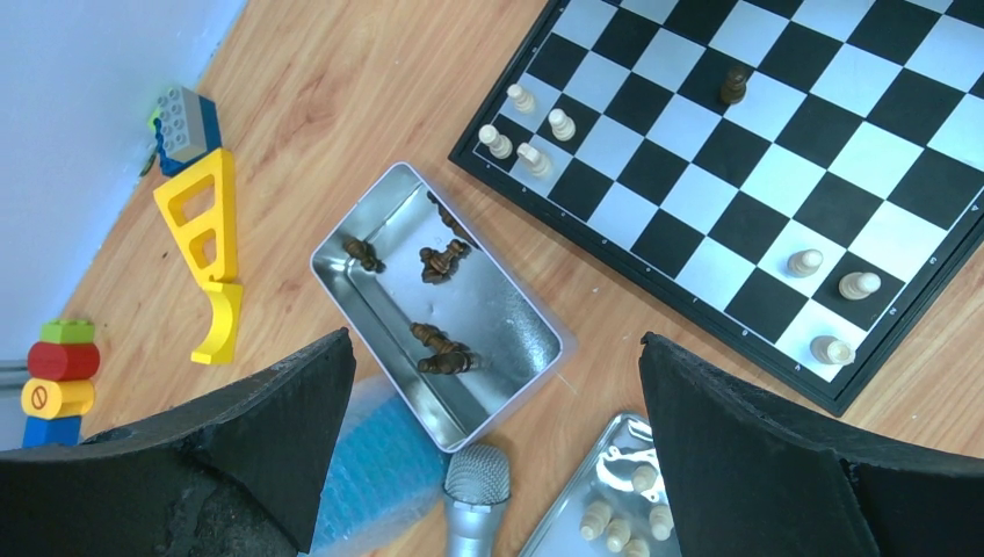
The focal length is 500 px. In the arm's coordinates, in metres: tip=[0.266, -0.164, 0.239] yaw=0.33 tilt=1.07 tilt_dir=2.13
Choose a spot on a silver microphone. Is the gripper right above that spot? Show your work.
Silver microphone: at (476, 482)
Going straight down, the gripper lands at: (614, 348)
Offset right in the picture ≈ -0.087 m
Offset up in the picture ≈ -0.092 m
Picture right, in the arm's axes = (cos(yaw), sin(yaw)) = (cos(0.33), sin(0.33)) = (0.946, 0.324)
Picture up, in the arm's axes = (-sin(yaw), cos(yaw)) = (-0.324, 0.946)
Move = offset right × picture right + offset up × picture up = -0.087 × (0.946, 0.324) + (-0.092) × (-0.324, 0.946) = (-0.052, -0.115) m
New position = tip + move = (0.266, -0.164) + (-0.052, -0.115) = (0.214, -0.279) m
Length of the move = √((-0.052)² + (-0.115)²) = 0.126 m
Lined up (within 0.02 m)? 0.126 ≥ 0.02, so no
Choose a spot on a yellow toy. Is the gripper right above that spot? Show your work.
Yellow toy: at (216, 348)
Going straight down, the gripper lands at: (614, 348)
Offset right in the picture ≈ -0.358 m
Offset up in the picture ≈ -0.005 m
Picture right, in the arm's axes = (cos(yaw), sin(yaw)) = (cos(0.33), sin(0.33)) = (0.946, 0.324)
Picture up, in the arm's axes = (-sin(yaw), cos(yaw)) = (-0.324, 0.946)
Move = offset right × picture right + offset up × picture up = -0.358 × (0.946, 0.324) + (-0.005) × (-0.324, 0.946) = (-0.337, -0.121) m
New position = tip + move = (0.266, -0.164) + (-0.337, -0.121) = (-0.071, -0.285) m
Length of the move = √((-0.337)² + (-0.121)²) = 0.358 m
Lined up (within 0.02 m)? 0.358 ≥ 0.02, so no
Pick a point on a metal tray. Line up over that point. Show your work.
Metal tray: at (479, 306)
Going straight down, the gripper lands at: (614, 348)
Offset right in the picture ≈ -0.103 m
Offset up in the picture ≈ 0.031 m
Picture right, in the arm's axes = (cos(yaw), sin(yaw)) = (cos(0.33), sin(0.33)) = (0.946, 0.324)
Picture up, in the arm's axes = (-sin(yaw), cos(yaw)) = (-0.324, 0.946)
Move = offset right × picture right + offset up × picture up = -0.103 × (0.946, 0.324) + 0.031 × (-0.324, 0.946) = (-0.107, -0.004) m
New position = tip + move = (0.266, -0.164) + (-0.107, -0.004) = (0.159, -0.168) m
Length of the move = √((-0.107)² + (-0.004)²) = 0.107 m
Lined up to begin with (within 0.02 m)? 0.107 ≥ 0.02, so no
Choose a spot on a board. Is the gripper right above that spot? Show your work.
Board: at (695, 186)
Going straight down, the gripper lands at: (614, 348)
Offset right in the picture ≈ 0.058 m
Offset up in the picture ≈ 0.106 m
Picture right, in the arm's axes = (cos(yaw), sin(yaw)) = (cos(0.33), sin(0.33)) = (0.946, 0.324)
Picture up, in the arm's axes = (-sin(yaw), cos(yaw)) = (-0.324, 0.946)
Move = offset right × picture right + offset up × picture up = 0.058 × (0.946, 0.324) + 0.106 × (-0.324, 0.946) = (0.021, 0.119) m
New position = tip + move = (0.266, -0.164) + (0.021, 0.119) = (0.287, -0.045) m
Length of the move = √(0.021² + 0.119²) = 0.121 m
Lined up (within 0.02 m)? 0.121 ≥ 0.02, so no
